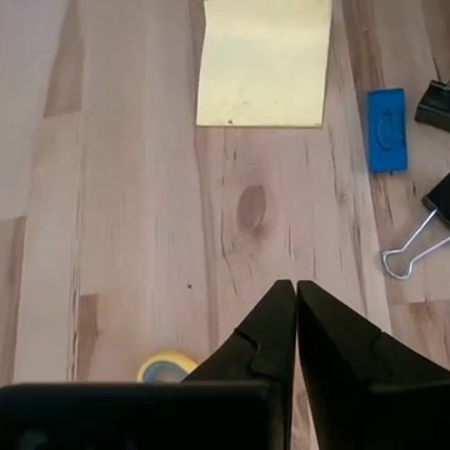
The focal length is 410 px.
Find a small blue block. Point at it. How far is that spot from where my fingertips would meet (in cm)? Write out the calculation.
Where the fingertips would meet: at (299, 295), depth ≈ 10.9 cm
Small blue block: at (388, 160), depth ≈ 20.9 cm
Forward = object depth − fingertip depth = 20.9 − 10.9 = 10.0 cm
Right of the fingertips ≈ 5.6 cm
Down from the fingertips ≈ -5.3 cm
Distance = √(forward² + right² + down²) = √(10.0² + 5.6² + (-5.3)²) = 12.6 cm
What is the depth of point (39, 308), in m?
0.247
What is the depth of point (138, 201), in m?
0.247
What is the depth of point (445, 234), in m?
0.198
